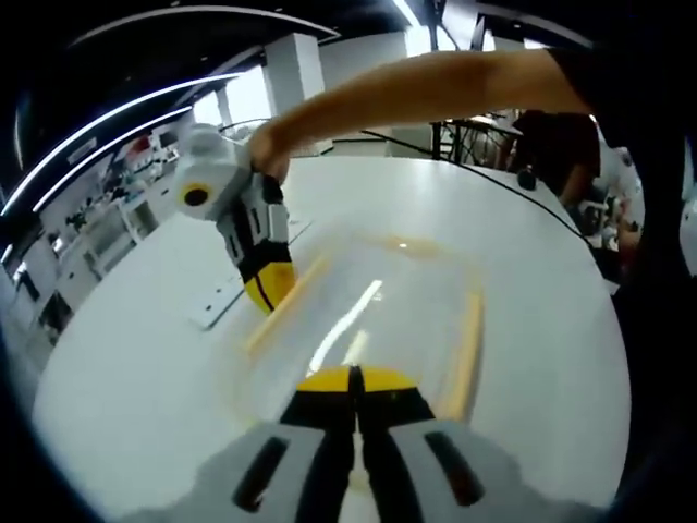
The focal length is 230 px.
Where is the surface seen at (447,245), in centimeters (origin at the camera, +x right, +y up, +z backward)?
(14.7, 2.3, -33.3)

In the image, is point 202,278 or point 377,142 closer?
point 202,278

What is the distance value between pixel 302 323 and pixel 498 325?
0.227 metres

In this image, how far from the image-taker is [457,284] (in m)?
0.271

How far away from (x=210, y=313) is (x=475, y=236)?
42.6 cm

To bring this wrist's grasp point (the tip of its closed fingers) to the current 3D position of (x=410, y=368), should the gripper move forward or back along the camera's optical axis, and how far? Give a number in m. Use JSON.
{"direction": "forward", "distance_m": 0.073}

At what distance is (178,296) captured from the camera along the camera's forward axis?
0.309 meters

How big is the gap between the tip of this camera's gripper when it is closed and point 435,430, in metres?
0.075

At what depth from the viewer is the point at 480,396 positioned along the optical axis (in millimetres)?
160

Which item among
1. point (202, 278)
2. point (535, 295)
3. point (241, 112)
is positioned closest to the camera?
point (535, 295)

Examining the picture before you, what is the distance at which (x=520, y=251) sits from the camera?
0.302 metres

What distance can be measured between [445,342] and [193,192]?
0.937ft

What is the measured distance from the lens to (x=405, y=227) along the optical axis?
385 mm

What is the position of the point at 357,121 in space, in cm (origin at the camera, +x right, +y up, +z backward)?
(0.6, 14.2, -20.3)

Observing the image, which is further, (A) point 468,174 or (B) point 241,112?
(B) point 241,112

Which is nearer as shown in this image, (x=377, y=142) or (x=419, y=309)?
(x=419, y=309)

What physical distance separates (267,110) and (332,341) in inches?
223.41

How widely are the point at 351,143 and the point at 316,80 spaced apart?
1.727 m

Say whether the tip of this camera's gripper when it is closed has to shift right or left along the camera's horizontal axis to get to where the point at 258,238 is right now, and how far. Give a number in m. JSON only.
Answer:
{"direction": "left", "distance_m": 0.079}

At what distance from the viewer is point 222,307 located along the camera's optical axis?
10.98 inches

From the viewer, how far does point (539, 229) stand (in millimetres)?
341

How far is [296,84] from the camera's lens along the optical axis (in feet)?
10.748

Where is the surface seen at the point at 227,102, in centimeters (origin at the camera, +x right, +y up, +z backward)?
(-327.3, 412.9, -427.1)

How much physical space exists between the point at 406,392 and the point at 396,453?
0.123 feet

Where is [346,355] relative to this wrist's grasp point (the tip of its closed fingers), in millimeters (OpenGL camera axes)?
(-3, -45, -93)

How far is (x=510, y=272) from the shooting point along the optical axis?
270 mm

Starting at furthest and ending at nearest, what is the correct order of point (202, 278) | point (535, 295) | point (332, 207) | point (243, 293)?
point (332, 207)
point (202, 278)
point (243, 293)
point (535, 295)
